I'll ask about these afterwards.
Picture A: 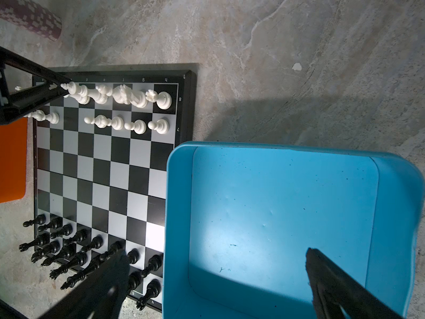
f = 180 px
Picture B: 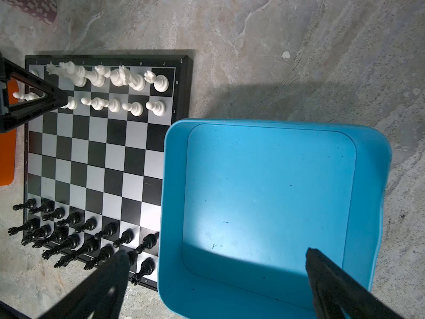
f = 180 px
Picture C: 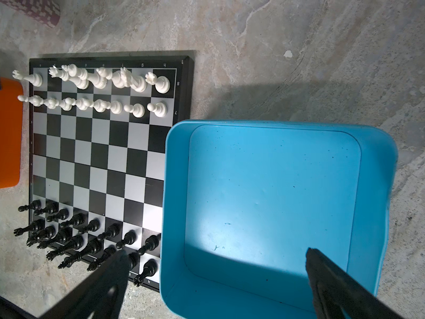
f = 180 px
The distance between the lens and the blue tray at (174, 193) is 8 in.
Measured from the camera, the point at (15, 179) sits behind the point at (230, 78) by 5 in.
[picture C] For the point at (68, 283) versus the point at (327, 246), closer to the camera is the point at (327, 246).
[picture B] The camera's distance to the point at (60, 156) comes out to 11 in.
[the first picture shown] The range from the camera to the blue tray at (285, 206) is 7 in.
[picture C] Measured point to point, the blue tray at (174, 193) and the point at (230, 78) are 5 in apart.
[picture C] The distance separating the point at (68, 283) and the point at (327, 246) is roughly 16 in.
